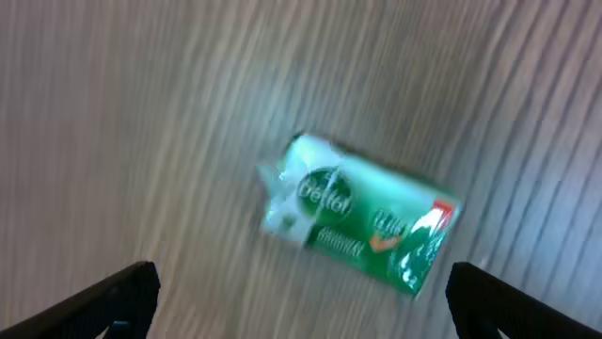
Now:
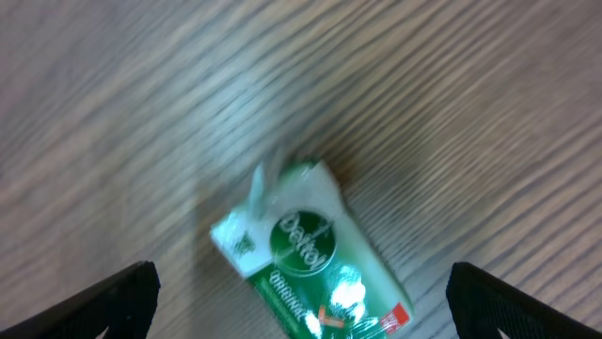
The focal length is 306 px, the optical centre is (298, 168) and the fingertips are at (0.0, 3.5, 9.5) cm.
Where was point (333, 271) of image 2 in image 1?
[362, 203]
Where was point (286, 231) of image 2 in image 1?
[305, 196]
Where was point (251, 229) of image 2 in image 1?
[284, 209]
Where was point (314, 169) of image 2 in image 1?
[299, 140]
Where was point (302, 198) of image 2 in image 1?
[303, 165]
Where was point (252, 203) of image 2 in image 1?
[274, 191]
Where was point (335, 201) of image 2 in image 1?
[330, 152]
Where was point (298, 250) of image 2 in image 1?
[324, 205]
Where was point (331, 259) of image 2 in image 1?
[352, 196]
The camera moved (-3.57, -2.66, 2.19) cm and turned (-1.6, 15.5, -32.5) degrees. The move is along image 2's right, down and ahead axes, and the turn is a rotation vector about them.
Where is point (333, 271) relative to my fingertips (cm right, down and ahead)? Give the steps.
In image 1: (362, 203)
Lens distortion: small
Corrected for the turn = (362, 203) rotated by (1.6, -15.5, 32.5) degrees = (257, 200)
Parallax in x = 257 - 333 = -76 px
Pixels from centre = 257 - 298 = -41 px
Depth = (focal length * move right - pixels from centre * move ahead) / parallax = (306 * (-3.57) - (-41) * 2.19) / (-76) = (-1092.42 - (-89.79)) / (-76) = -1002.63 / (-76) = 13.2 cm
Right of the camera = (x - centre x) * depth / focal length = (333 - 298) * 13.2 / 306 = 1.5 cm
Down from the camera = (y - centre y) * depth / focal length = (271 - 168) * 13.2 / 306 = 4.4 cm
Offset = (right, down, depth) - fingertips = (1.5, 4.4, 13.2) - (0.0, 3.5, 9.5) = (1.5, 0.9, 3.7) cm
Would closing now pinch that exact spot? no
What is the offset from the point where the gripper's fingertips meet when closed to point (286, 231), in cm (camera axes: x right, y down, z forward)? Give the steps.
In image 1: (305, 196)
Lens distortion: small
Corrected for the turn = (305, 196) rotated by (1.6, -15.5, 32.5) degrees = (211, 164)
Parallax in x = 211 - 286 = -75 px
Pixels from centre = 211 - 298 = -87 px
Depth = (focal length * move right - pixels from centre * move ahead) / parallax = (306 * (-3.57) - (-87) * 2.19) / (-75) = (-1092.42 - (-190.53)) / (-75) = -901.89 / (-75) = 12.0 cm
Right of the camera = (x - centre x) * depth / focal length = (286 - 298) * 12.0 / 306 = -0.5 cm
Down from the camera = (y - centre y) * depth / focal length = (231 - 168) * 12.0 / 306 = 2.5 cm
Offset = (right, down, depth) - fingertips = (-0.5, 2.5, 12.0) - (0.0, 3.5, 9.5) = (-0.5, -1.0, 2.5) cm
Would closing now pinch that exact spot? no
